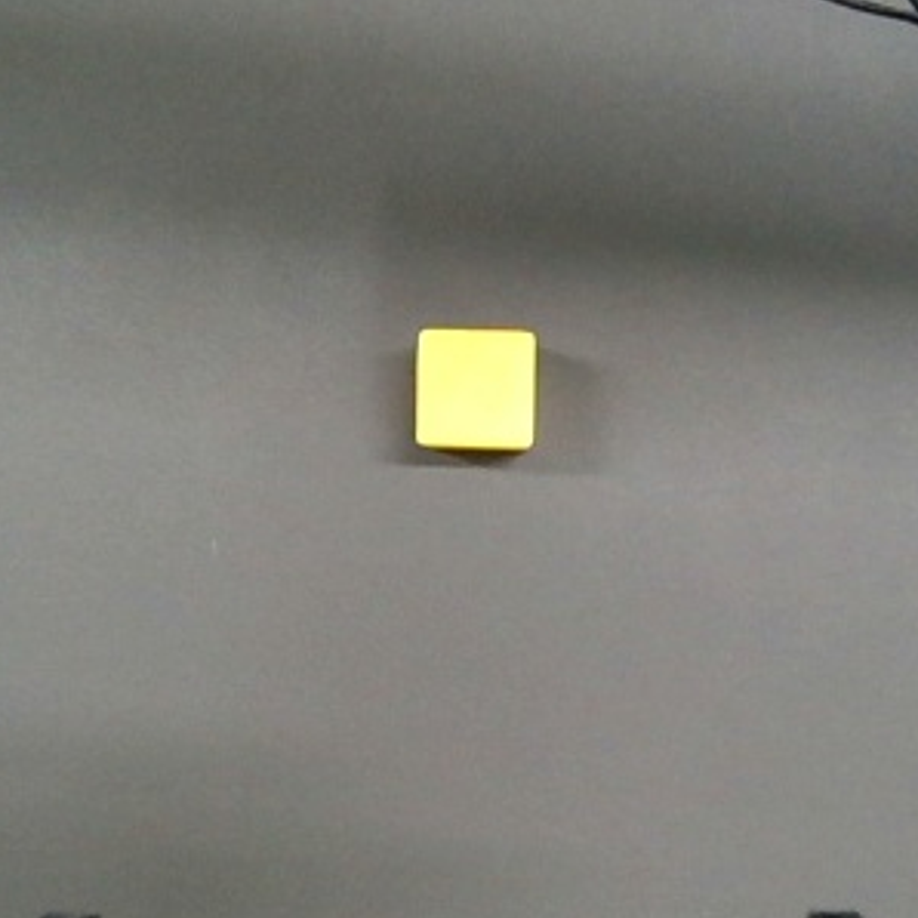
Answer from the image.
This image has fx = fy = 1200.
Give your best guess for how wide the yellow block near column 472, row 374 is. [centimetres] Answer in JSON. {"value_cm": 5.0}
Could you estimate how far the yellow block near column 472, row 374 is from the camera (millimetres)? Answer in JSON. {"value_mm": 514}
